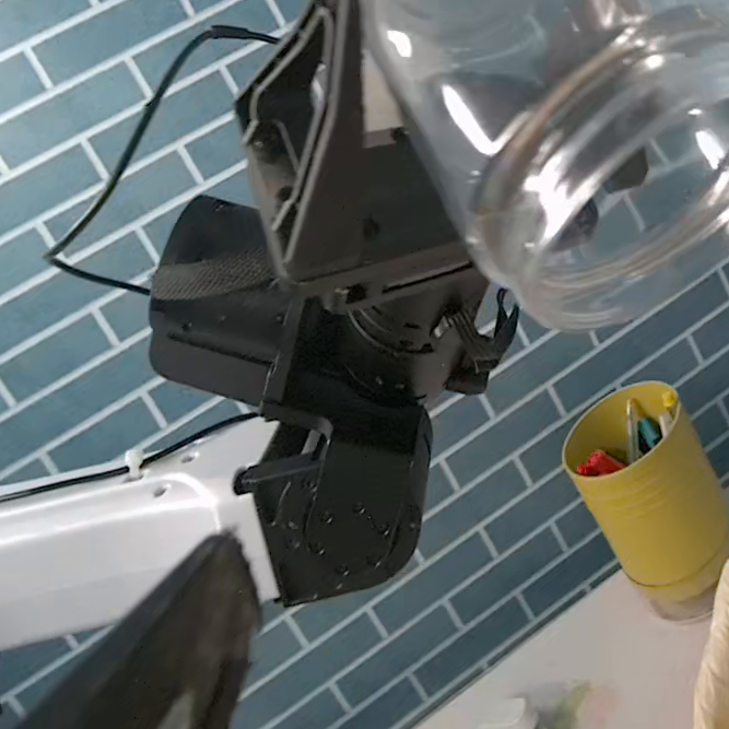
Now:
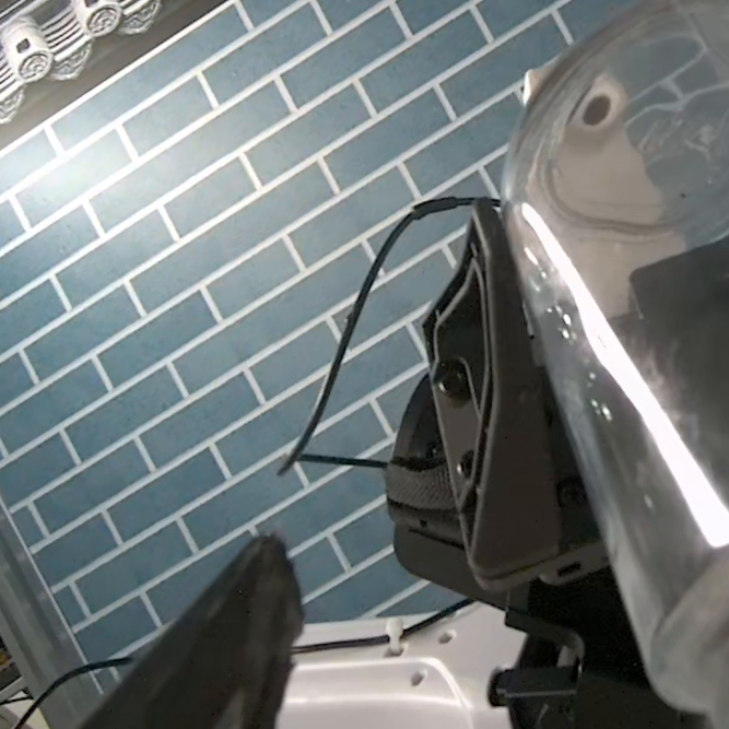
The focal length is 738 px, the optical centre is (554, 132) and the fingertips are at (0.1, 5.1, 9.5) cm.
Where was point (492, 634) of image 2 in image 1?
[237, 445]
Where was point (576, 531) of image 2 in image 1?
[372, 252]
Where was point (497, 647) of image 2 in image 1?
[242, 451]
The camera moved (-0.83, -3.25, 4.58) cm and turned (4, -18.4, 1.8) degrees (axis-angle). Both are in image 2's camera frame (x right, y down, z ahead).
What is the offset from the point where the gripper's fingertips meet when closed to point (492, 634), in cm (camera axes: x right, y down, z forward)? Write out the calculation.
Same point in image 1: (237, 445)
Lens distortion: small
Corrected for the turn = (237, 445) rotated by (-4, 18.4, -1.8) degrees = (496, 486)
Shift in y = 486 - 634 = -148 px
Pixels from centre = 486 - 132 = 354 px
Depth = (focal length · move down - pixels from centre · move ahead) / shift = (738 · (-3.25) - 354 · 4.58) / (-148) = (-2398.5 - 1621.32) / (-148) = -4019.82 / (-148) = 27.2 cm
Right of the camera ≈ -2.3 cm
Down from the camera ≈ 17.2 cm
Offset = (right, down, depth) - fingertips = (-2.3, 17.2, 27.2) - (0.1, 5.1, 9.5) = (-2.4, 12.1, 17.7) cm
Would closing now pinch that exact spot? no
